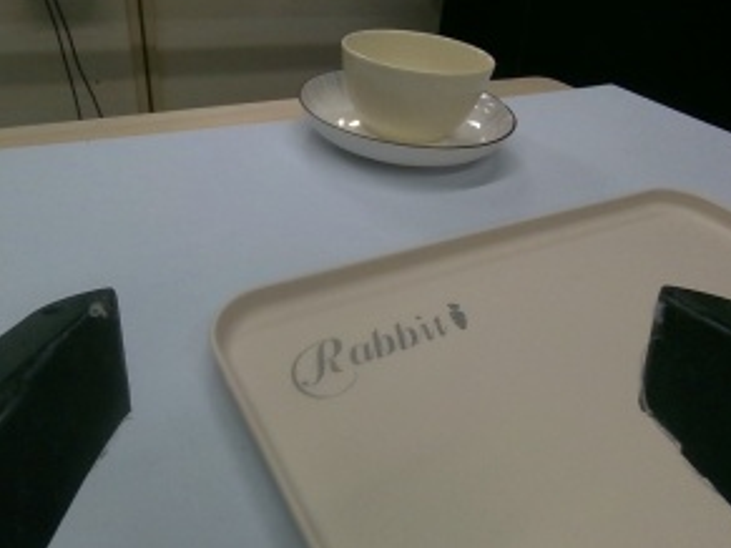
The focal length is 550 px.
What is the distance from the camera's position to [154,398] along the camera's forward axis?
22.5 cm

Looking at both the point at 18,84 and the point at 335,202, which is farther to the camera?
the point at 18,84

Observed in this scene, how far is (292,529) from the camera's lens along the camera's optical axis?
0.191m

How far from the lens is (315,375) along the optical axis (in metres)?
0.243

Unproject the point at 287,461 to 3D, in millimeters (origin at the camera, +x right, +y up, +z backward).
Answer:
(-30, -72, -208)

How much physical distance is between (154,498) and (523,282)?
0.741ft

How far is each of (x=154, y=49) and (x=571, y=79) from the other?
1.051 m

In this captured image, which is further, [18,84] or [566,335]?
[18,84]

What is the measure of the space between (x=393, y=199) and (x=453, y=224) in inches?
1.85

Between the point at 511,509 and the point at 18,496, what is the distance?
18.6 cm

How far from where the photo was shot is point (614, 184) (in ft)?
1.492

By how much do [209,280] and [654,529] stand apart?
228 mm

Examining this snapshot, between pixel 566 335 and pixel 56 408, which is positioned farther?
pixel 566 335

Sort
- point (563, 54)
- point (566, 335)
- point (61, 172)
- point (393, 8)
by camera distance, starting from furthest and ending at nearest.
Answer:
point (393, 8) > point (563, 54) > point (61, 172) > point (566, 335)

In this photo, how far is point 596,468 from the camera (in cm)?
22.8

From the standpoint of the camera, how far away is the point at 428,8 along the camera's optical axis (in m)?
1.720

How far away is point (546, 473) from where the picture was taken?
0.222m

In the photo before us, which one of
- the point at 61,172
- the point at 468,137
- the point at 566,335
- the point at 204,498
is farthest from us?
the point at 468,137

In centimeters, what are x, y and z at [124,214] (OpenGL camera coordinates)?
(-15.0, 3.7, -32.8)

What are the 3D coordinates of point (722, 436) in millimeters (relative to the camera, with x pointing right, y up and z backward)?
(48, -22, -76)

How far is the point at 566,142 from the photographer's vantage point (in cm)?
51.9

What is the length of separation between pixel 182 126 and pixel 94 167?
0.138 m

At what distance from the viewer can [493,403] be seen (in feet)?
0.812
